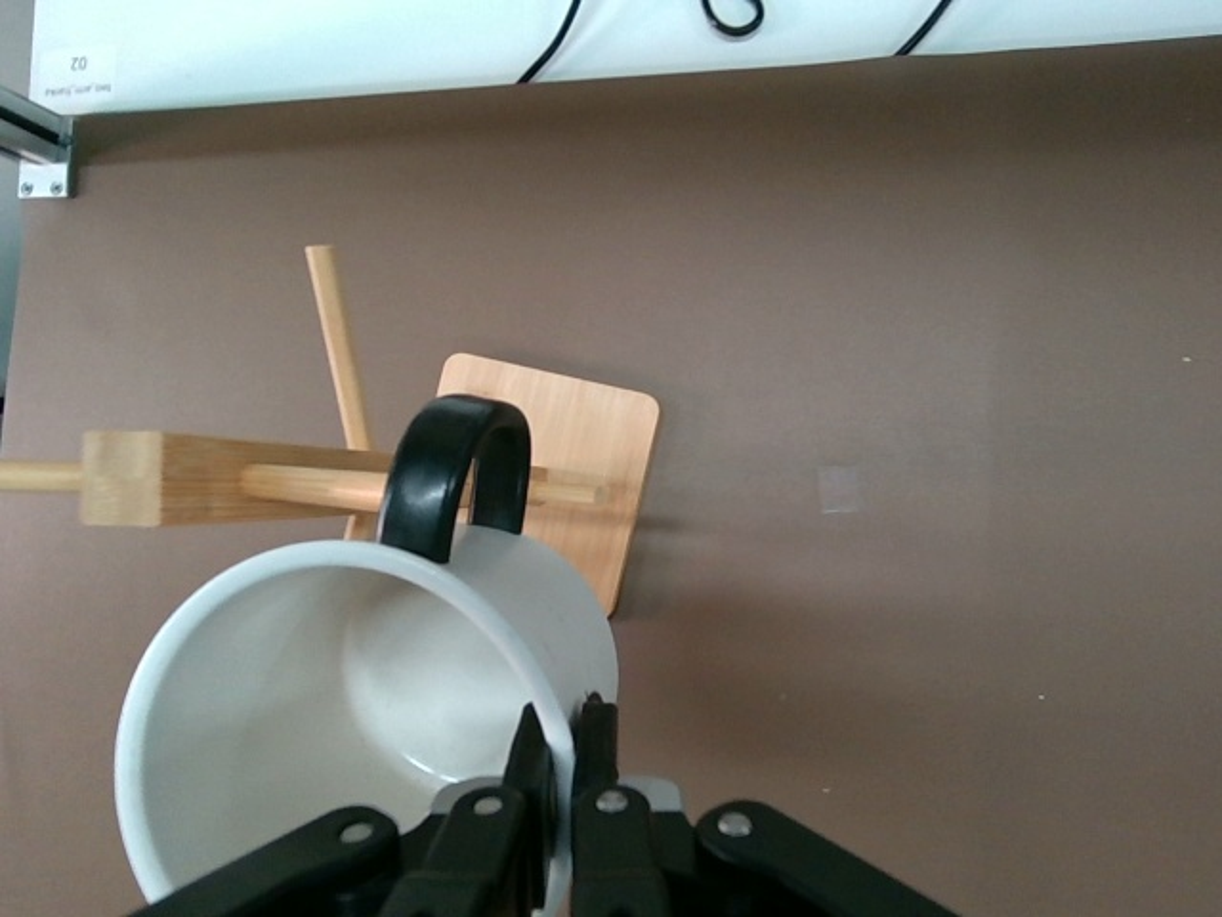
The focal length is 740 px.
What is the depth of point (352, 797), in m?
0.194
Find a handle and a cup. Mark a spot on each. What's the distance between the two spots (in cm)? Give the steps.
Handle: at (461, 430), depth ≈ 15.7 cm
Cup: at (329, 677), depth ≈ 20.0 cm
Gap across the image ≈ 7.9 cm
Depth gap = 20.0 - 15.7 = 4.3 cm
Straight-line distance = √(gap across the image² + depth gap²) = √(7.9² + 4.3²) = 9.0 cm
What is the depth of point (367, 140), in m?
0.559
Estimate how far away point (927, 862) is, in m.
0.459
